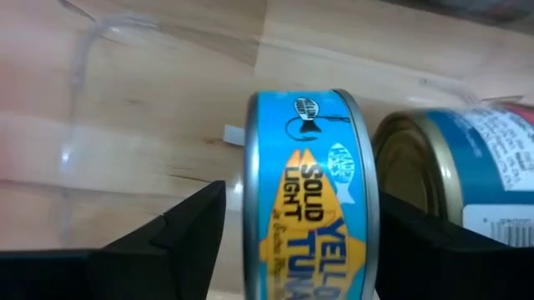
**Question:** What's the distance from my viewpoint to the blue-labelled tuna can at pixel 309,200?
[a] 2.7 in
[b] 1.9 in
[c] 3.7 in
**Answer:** [a] 2.7 in

